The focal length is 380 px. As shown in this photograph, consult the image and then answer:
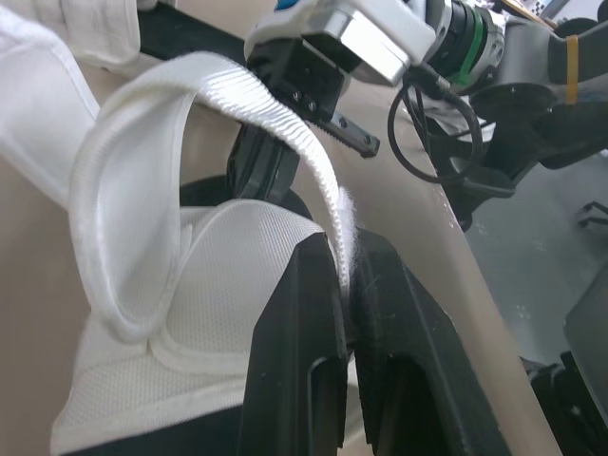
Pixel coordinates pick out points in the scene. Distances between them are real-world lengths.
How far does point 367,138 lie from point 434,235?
17.6 cm

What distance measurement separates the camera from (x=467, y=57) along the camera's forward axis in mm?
276

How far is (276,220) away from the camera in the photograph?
0.173 metres

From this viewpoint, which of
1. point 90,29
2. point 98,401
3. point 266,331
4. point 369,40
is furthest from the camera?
point 90,29

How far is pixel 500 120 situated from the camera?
0.328 m

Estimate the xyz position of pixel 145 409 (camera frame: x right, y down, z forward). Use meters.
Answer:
(-0.045, 0.052, 0.104)

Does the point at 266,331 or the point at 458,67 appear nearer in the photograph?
the point at 266,331

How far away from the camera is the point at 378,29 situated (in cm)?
14.9

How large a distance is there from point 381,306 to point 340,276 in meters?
0.012

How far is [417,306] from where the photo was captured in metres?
0.065

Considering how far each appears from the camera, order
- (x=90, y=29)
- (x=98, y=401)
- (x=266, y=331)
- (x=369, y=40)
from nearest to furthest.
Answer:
(x=266, y=331), (x=98, y=401), (x=369, y=40), (x=90, y=29)

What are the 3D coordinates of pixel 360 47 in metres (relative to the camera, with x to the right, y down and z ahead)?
(0.022, -0.073, 0.151)

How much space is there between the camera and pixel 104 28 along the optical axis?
25.8 cm

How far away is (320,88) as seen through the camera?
195 millimetres

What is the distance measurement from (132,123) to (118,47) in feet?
0.830

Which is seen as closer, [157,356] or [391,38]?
[157,356]

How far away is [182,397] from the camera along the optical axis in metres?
0.105

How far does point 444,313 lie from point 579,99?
329 millimetres

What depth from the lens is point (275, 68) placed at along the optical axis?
0.627ft

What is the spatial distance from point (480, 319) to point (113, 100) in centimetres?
32.6

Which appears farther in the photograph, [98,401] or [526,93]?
[526,93]

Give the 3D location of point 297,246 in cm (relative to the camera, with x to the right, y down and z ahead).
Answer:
(-0.2, 0.4, 7.9)

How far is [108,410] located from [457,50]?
0.297 meters
